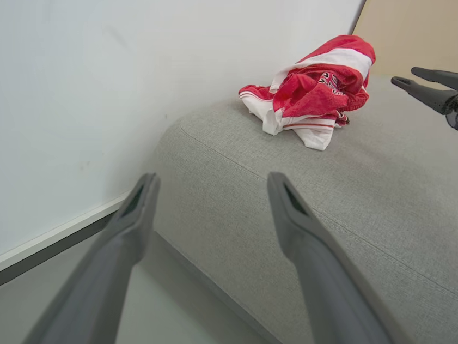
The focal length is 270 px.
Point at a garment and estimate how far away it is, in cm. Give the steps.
Pixel: (316, 89)
Endpoints: (263, 129), (368, 72)
Span in pixels = sqrt((368 - 263)**2 + (129 - 72)**2) = 119 px
Physical span ~ 18.2 cm
Distance from the camera = focal length * physical span / span in pixels = 270 * 18.2 / 119 = 41.3 cm
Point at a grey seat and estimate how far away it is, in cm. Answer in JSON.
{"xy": [394, 187], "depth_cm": 36.1}
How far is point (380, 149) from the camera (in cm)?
43.3
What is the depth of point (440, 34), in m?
1.198
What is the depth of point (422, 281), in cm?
28.3
